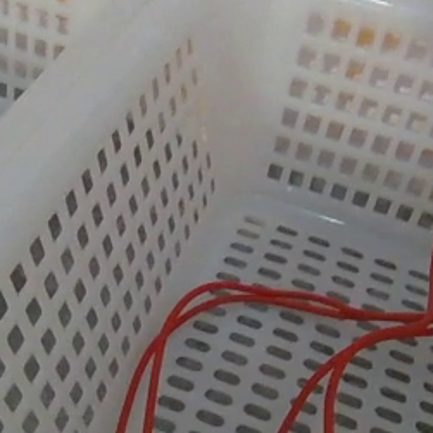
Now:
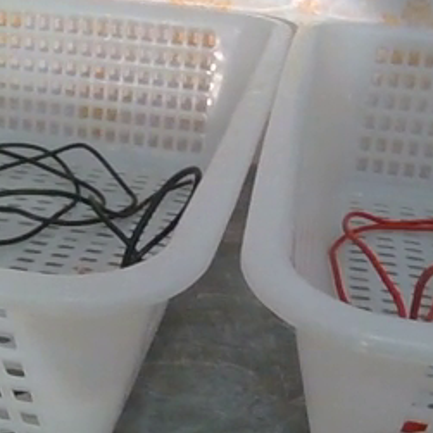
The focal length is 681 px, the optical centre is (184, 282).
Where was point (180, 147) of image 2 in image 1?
hidden
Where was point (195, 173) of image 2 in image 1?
hidden
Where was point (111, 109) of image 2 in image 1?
out of view
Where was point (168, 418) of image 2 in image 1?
out of view
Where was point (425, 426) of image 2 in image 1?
out of view
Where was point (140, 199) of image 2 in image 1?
out of view
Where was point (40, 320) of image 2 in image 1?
out of view
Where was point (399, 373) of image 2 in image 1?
out of view
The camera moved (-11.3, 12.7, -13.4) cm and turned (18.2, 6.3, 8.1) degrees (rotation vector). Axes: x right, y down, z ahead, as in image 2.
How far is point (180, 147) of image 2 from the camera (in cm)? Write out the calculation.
Match in image 1: hidden, so can't triangulate
Depth ≈ 47.3 cm
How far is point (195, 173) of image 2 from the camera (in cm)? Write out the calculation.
Match in image 1: hidden, so can't triangulate
Depth ≈ 44.7 cm
